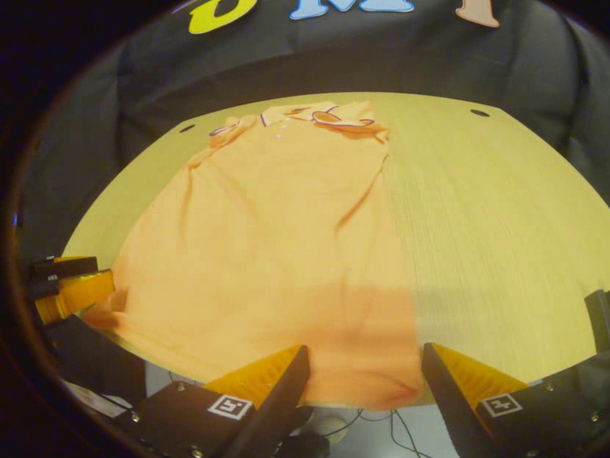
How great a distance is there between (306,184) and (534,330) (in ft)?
0.906

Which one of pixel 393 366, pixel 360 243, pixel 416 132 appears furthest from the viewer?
pixel 416 132

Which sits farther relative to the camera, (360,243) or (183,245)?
(183,245)

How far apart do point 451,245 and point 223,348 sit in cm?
21.1

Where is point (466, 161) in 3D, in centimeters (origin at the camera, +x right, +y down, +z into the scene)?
(21.4, -11.4, 25.9)

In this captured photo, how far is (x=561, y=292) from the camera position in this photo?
10.9cm

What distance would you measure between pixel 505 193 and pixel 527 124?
0.580 m

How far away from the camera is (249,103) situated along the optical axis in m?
0.666

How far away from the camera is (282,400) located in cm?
8.5

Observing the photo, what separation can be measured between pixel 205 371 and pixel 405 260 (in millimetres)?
189

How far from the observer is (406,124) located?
363 mm

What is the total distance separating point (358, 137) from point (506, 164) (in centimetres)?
23.3

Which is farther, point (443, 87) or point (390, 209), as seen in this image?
point (443, 87)

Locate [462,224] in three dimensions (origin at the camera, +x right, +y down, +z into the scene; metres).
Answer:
(0.148, -0.008, 0.188)

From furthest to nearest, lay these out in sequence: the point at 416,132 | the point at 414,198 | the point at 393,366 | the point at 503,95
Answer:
the point at 503,95, the point at 416,132, the point at 414,198, the point at 393,366

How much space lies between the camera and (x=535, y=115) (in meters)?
0.374

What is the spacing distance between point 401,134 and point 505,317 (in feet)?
1.083

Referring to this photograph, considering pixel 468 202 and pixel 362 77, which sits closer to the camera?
pixel 468 202

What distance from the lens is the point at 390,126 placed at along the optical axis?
14.16 inches

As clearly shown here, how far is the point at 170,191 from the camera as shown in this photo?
1.009 ft

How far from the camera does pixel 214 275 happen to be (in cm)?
19.4

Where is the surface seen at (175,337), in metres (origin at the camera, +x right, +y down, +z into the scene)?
(-0.117, 0.096, 0.159)

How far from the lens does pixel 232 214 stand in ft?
0.801
